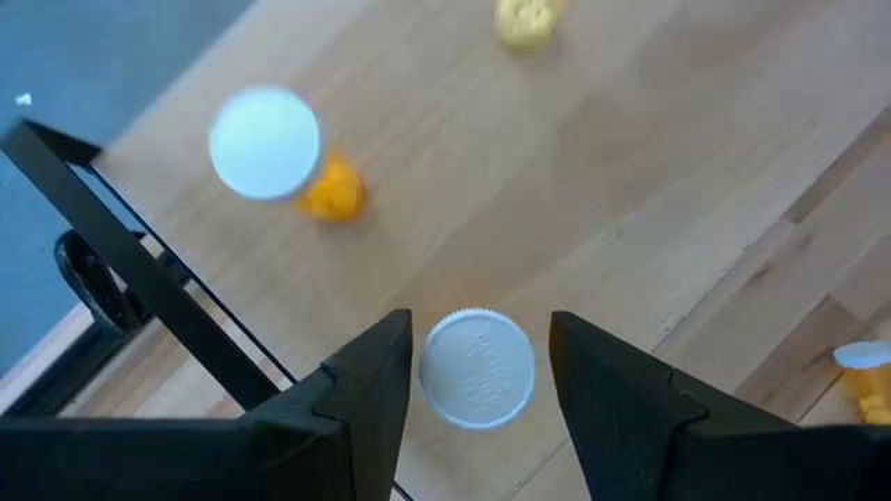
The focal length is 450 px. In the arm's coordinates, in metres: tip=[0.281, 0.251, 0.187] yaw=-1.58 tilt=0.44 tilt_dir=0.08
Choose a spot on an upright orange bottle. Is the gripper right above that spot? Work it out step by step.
Upright orange bottle: pixel (476, 368)
Going straight down, the gripper lands at: (490, 333)
Error right in the image ≈ -0.004 m
Error up in the image ≈ -0.007 m
Image right, in the arm's axes = (cos(yaw), sin(yaw)) = (cos(-1.58), sin(-1.58)) = (-0.009, -1.000)
Image up, in the arm's axes = (-sin(yaw), cos(yaw)) = (1.000, -0.009)
Move = error right * image right + error up * image up = -0.004 * (-0.009, -1.000) + (-0.007) * (1.000, -0.009) = (-0.007, 0.004) m
Target = tip + move = (0.281, 0.251) + (-0.007, 0.004) = (0.274, 0.255) m
Distance to move = sqrt((-0.007)^2 + 0.004^2) = 0.008 m
Lined up (within 0.02 m)? 0.008 < 0.02, so yes
